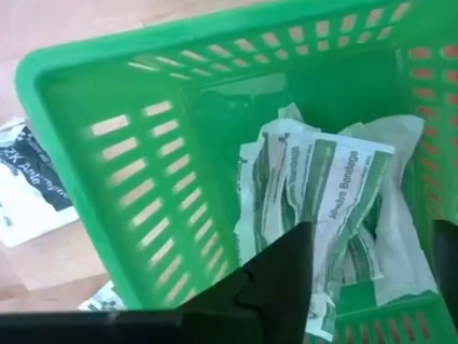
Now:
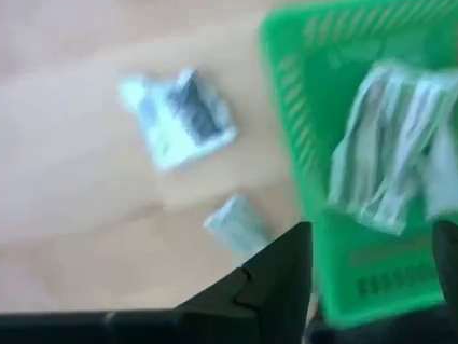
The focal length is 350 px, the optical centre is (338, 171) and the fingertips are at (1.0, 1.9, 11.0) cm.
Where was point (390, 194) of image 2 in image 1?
[315, 290]
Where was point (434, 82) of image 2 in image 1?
[368, 140]
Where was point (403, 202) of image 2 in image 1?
[335, 295]
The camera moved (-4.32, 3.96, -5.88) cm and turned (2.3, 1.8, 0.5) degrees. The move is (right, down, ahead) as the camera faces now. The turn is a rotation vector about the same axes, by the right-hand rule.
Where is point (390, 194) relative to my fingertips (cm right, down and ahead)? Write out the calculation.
In image 1: (315, 290)
Lens distortion: small
With the camera's turn undone = (315, 290) rotated by (-2.3, -1.8, -0.5) degrees = (305, 306)
Shift in y = 306 - 194 = 112 px
Pixels from centre = 306 - 171 = 135 px
Depth = (focal length * move down - pixels from centre * move ahead) / shift = (350 * 3.96 - 135 * (-5.88)) / 112 = (1386 - (-793.8)) / 112 = 2179.8 / 112 = 19.5 cm
Right of the camera = (x - centre x) * depth / focal length = (390 - 338) * 19.5 / 350 = 2.9 cm
Down from the camera = (y - centre y) * depth / focal length = (194 - 171) * 19.5 / 350 = 1.3 cm
Offset = (right, down, depth) - fingertips = (2.9, 1.3, 19.5) - (1.0, 1.9, 11.0) = (1.9, -0.6, 8.5) cm
If I closed now, would that point be between the fingertips? no
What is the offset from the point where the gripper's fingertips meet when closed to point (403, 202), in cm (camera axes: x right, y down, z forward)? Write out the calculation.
In image 1: (335, 295)
Lens distortion: small
With the camera's turn undone = (335, 295) rotated by (-2.3, -1.8, -0.5) degrees = (325, 311)
Shift in y = 311 - 202 = 109 px
Pixels from centre = 311 - 171 = 140 px
Depth = (focal length * move down - pixels from centre * move ahead) / shift = (350 * 3.96 - 140 * (-5.88)) / 109 = (1386 - (-823.2)) / 109 = 2209.2 / 109 = 20.3 cm
Right of the camera = (x - centre x) * depth / focal length = (403 - 338) * 20.3 / 350 = 3.8 cm
Down from the camera = (y - centre y) * depth / focal length = (202 - 171) * 20.3 / 350 = 1.8 cm
Offset = (right, down, depth) - fingertips = (3.8, 1.8, 20.3) - (1.0, 1.9, 11.0) = (2.8, -0.1, 9.3) cm
If I closed now, would that point be between the fingertips? no
